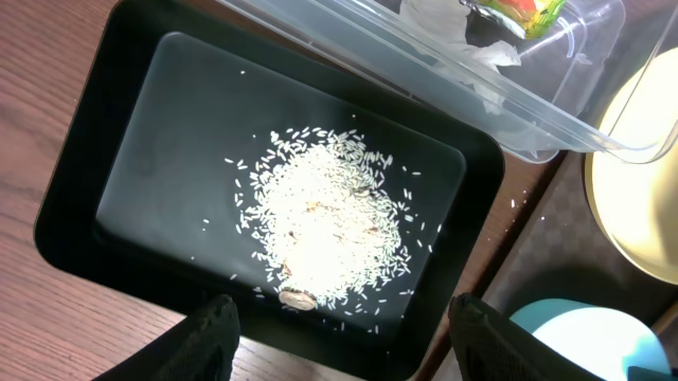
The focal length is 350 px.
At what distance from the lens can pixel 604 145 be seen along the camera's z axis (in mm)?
168

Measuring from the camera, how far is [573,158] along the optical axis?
0.886 feet

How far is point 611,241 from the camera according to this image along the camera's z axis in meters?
0.263

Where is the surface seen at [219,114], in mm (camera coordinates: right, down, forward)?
(-90, -56, 254)

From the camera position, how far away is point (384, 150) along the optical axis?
26.2 centimetres

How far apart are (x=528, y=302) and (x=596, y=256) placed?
0.221 feet

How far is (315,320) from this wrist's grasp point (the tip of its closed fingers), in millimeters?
188

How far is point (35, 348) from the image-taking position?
0.264m

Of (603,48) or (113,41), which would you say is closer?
(113,41)

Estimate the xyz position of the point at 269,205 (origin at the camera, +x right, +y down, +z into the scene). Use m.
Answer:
(-0.055, 0.011, 0.260)

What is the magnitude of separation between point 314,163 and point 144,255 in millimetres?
147

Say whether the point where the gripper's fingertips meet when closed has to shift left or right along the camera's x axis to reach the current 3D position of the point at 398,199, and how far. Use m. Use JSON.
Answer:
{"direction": "right", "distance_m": 0.045}

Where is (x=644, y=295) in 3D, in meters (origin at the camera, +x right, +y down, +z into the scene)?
(0.251, 0.087, 0.283)

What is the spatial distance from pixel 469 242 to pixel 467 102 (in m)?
0.097

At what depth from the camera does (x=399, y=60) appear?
8.17 inches

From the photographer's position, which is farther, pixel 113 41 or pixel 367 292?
pixel 367 292

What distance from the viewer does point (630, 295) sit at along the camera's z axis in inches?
11.10

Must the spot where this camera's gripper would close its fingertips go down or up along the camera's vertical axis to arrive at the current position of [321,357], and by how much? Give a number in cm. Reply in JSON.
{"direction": "down", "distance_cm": 8.3}

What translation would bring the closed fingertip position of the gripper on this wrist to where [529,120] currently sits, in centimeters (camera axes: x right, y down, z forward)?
(10.0, -7.1, 8.6)

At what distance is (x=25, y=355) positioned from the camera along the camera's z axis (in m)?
0.264

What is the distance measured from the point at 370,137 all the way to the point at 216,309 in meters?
0.195

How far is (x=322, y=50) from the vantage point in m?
0.251

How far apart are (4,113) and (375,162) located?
0.900ft

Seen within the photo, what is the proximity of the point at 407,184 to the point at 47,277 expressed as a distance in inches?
11.20
